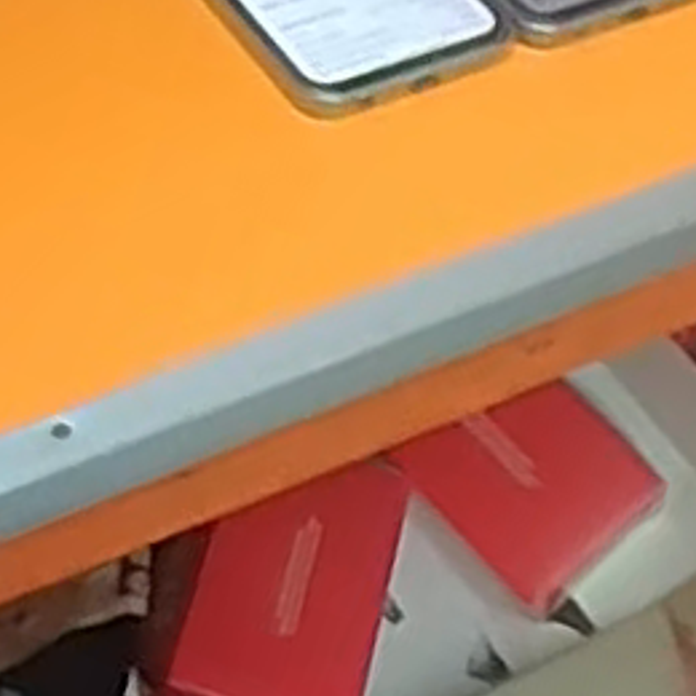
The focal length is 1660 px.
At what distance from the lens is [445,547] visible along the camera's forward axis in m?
1.11

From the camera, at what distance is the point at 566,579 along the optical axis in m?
1.05

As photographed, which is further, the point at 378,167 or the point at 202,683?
the point at 202,683

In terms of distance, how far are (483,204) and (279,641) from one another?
0.47 metres

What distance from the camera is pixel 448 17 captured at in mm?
557

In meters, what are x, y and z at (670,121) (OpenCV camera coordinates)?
(0.106, -0.075, 0.560)

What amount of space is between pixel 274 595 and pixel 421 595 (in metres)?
0.14

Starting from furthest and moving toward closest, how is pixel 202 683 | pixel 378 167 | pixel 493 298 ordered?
pixel 202 683
pixel 378 167
pixel 493 298

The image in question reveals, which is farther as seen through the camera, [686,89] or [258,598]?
[258,598]

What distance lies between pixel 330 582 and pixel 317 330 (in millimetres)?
551

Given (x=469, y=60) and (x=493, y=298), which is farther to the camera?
(x=469, y=60)

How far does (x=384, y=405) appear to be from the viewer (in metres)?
0.48

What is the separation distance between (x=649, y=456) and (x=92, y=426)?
2.254 feet

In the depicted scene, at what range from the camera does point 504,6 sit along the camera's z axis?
563mm

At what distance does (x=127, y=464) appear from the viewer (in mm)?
437

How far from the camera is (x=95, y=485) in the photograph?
0.44 metres

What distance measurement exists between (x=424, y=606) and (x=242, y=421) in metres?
0.65

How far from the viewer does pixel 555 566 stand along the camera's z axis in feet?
3.39

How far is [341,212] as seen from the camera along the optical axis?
54.9cm

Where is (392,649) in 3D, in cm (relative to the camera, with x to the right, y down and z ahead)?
(2.7, 18.8, 104.6)

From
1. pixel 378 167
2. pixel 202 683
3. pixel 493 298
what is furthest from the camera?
pixel 202 683

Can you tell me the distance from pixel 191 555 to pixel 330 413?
0.50 m

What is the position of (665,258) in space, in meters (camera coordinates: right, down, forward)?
(0.094, -0.027, 0.508)
